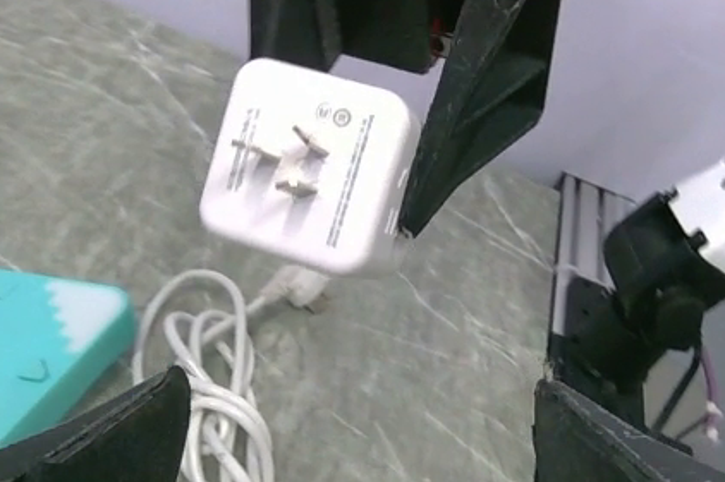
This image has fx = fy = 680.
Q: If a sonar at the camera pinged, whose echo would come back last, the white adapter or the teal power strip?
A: the teal power strip
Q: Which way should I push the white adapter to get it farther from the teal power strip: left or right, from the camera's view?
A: right
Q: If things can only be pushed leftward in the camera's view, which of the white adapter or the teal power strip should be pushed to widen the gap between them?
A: the teal power strip
